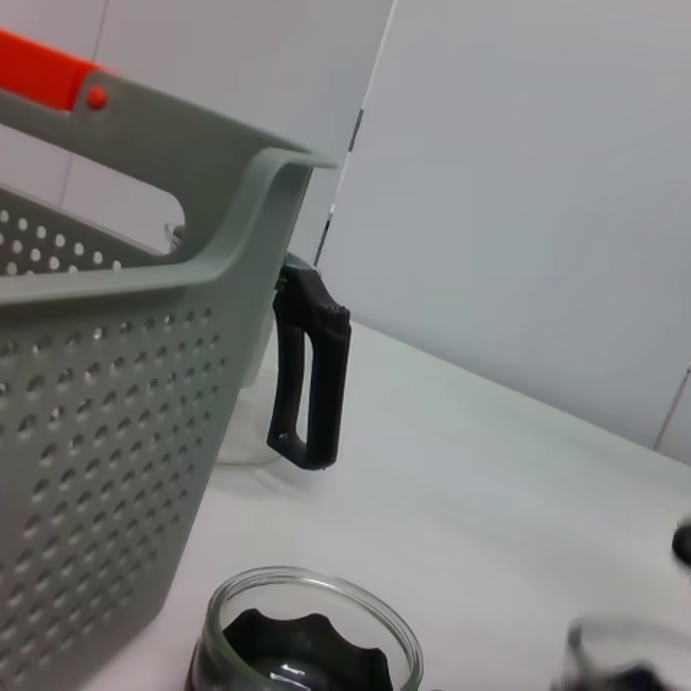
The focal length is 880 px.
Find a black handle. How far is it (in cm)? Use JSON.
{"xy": [308, 311], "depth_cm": 47.0}
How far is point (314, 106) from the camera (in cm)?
81.6
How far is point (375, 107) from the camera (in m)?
0.90
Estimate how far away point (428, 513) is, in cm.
52.8
